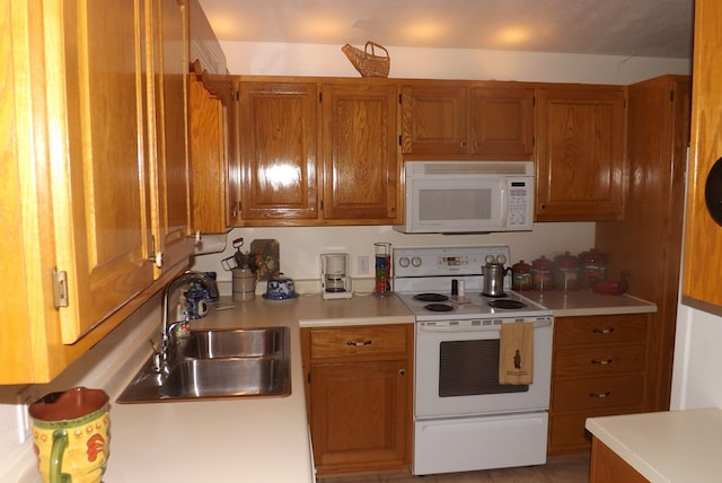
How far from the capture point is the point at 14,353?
59 centimetres

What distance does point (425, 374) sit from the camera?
2.55m

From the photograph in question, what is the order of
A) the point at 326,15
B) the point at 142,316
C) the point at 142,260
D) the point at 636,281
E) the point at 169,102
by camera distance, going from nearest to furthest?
the point at 142,260 → the point at 169,102 → the point at 142,316 → the point at 326,15 → the point at 636,281

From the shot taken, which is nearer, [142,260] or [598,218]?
[142,260]

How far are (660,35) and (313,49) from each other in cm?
200

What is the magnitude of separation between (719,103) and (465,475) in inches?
87.1

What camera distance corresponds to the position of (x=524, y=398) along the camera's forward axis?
2643 mm

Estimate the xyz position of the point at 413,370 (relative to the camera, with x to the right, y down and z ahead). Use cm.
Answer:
(28, 69, 258)

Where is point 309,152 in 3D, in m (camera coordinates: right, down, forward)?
(-0.29, -0.50, 2.72)

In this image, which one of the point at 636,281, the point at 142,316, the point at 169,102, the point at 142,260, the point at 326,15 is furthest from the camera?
the point at 636,281

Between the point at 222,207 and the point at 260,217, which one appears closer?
the point at 222,207

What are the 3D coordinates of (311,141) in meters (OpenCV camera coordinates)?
(-0.28, -0.56, 2.72)

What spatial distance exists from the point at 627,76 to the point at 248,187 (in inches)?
102

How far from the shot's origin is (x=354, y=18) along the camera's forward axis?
97.4 inches

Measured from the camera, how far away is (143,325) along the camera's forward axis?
200 centimetres

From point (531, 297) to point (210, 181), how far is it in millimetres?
1971

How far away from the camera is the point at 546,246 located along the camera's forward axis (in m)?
3.29

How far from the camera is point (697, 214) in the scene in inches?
48.7

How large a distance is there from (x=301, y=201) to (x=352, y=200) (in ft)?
0.95

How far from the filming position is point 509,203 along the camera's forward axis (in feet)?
9.22

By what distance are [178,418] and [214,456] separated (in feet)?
0.88

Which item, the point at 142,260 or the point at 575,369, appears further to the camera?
the point at 575,369

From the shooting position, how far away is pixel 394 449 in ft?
8.61
